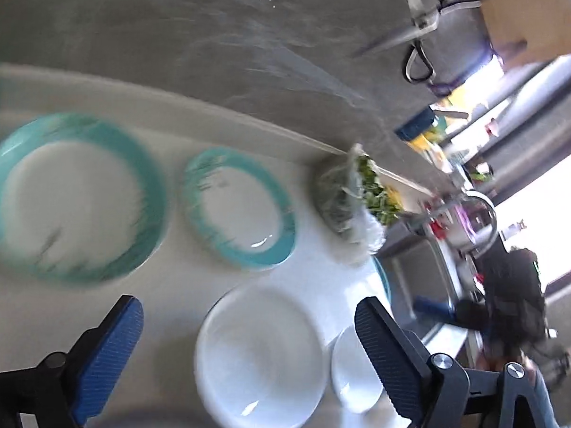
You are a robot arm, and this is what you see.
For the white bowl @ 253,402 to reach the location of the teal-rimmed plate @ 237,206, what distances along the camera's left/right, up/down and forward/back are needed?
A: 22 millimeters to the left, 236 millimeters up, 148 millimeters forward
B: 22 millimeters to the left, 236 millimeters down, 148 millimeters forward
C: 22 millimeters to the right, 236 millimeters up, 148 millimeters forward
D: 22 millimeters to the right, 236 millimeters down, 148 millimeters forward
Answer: A
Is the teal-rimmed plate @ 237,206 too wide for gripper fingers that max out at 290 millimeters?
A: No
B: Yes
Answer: A
